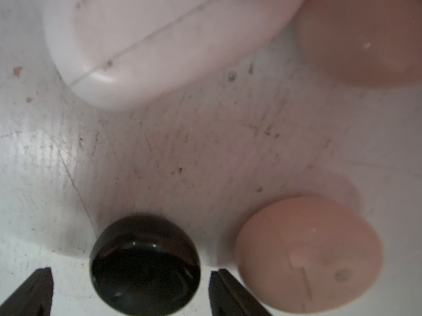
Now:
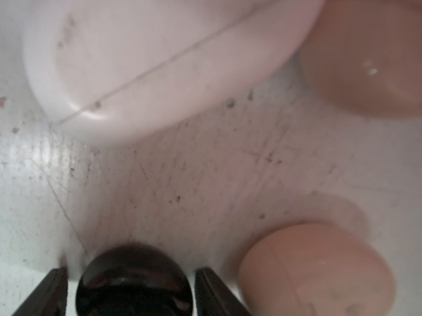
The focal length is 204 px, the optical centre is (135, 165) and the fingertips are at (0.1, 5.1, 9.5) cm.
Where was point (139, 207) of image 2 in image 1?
[143, 178]
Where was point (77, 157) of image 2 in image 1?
[85, 127]
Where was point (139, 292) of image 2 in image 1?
[149, 256]
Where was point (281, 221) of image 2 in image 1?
[278, 194]
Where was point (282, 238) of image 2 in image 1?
[278, 210]
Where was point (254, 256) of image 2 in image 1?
[251, 227]
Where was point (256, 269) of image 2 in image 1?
[253, 240]
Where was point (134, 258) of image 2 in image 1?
[145, 224]
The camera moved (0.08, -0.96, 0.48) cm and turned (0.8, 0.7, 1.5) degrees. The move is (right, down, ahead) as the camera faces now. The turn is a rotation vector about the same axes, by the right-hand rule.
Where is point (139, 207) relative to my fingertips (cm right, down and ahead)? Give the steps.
Match in image 1: (143, 178)
Lens distortion: small
Corrected for the turn = (143, 178) rotated by (-0.8, -0.7, -1.5) degrees = (141, 181)
Parallax in y = 181 − 207 = -26 px
Pixels from centre = 181 − 165 = 16 px
Depth = (focal length × move down − pixels from centre × move ahead) ÷ parallax = (204 × (-0.96) − 16 × 0.48) ÷ (-26) = (-195.84 − 7.68) ÷ (-26) = -203.52 ÷ (-26) = 7.8 cm
Right of the camera = (x − centre x) × depth ÷ focal length = (139 − 135) × 7.8 ÷ 204 = 0.2 cm
Down from the camera = (y − centre y) × depth ÷ focal length = (207 − 165) × 7.8 ÷ 204 = 1.6 cm
Offset = (right, down, depth) − fingertips = (0.2, 1.6, 7.8) − (0.1, 5.1, 9.5) = (0.1, -3.5, -1.7) cm
Would the fingertips close on that exact spot? no
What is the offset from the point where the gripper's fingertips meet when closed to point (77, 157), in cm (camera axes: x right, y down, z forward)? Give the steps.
Match in image 1: (85, 127)
Lens distortion: small, but non-square pixels can throw off triangulation
Depth by eye ≈ 7.6 cm
Right of the camera = (x − centre x) × depth ÷ focal length = (77 − 135) × 7.6 ÷ 204 = -2.2 cm
Down from the camera = (y − centre y) × depth ÷ focal length = (157 − 165) × 7.6 ÷ 204 = -0.3 cm
Offset = (right, down, depth) − fingertips = (-2.2, -0.3, 7.6) − (0.1, 5.1, 9.5) = (-2.3, -5.4, -1.9) cm
Would the fingertips close on that exact spot? no
